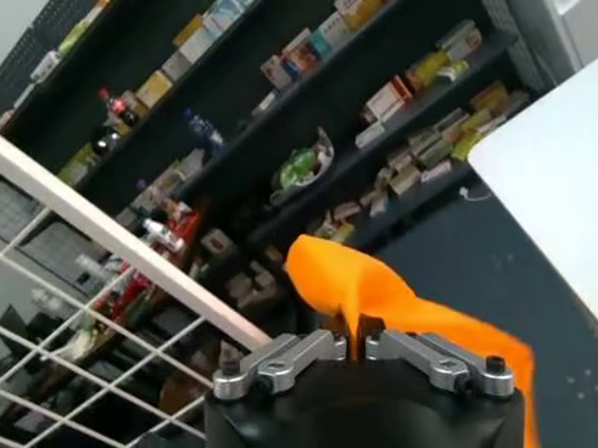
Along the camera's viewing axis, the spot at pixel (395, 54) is 1.69 metres out.
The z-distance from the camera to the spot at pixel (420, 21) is 1.62 metres.
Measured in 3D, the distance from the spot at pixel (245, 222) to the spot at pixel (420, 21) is 1.17 metres.
